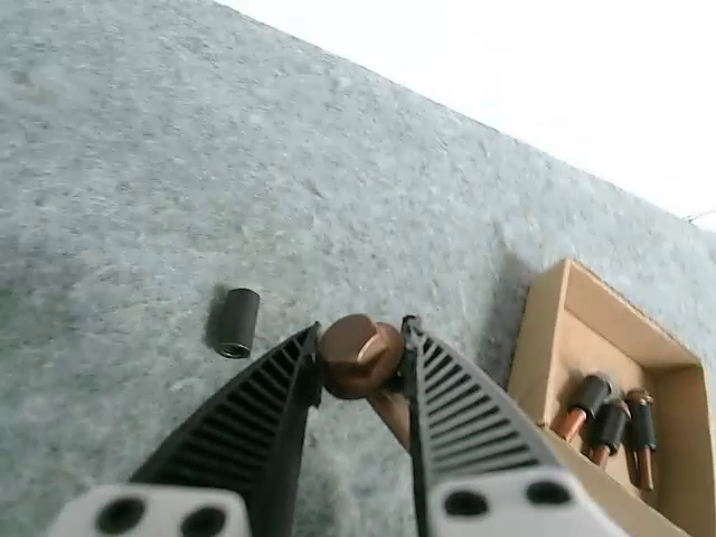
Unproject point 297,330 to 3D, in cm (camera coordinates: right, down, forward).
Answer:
(-3.5, 3.5, 28.4)

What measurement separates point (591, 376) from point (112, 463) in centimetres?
31.7

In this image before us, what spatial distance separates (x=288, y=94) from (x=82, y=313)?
22.8cm

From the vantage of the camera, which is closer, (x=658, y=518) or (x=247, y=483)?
(x=247, y=483)

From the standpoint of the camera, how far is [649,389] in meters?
0.42

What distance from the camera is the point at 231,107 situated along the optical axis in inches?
13.75

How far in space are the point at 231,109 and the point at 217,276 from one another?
0.443 ft

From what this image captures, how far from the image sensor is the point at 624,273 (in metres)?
0.50

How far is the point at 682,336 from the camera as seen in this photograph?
19.39 inches

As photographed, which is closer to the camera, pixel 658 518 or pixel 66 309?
pixel 66 309

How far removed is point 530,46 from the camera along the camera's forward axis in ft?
1.46

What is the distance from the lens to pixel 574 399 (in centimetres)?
35.6

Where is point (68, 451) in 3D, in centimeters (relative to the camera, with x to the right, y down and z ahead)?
(-11.7, 7.4, 20.4)

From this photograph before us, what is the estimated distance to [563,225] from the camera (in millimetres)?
485

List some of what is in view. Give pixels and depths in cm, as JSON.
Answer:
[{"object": "copper bolt", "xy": [359, 355], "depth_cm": 11.8}, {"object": "cardboard box", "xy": [544, 335], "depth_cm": 34.2}]

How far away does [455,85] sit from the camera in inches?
18.62

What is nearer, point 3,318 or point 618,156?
point 3,318

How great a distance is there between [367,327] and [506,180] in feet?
1.28
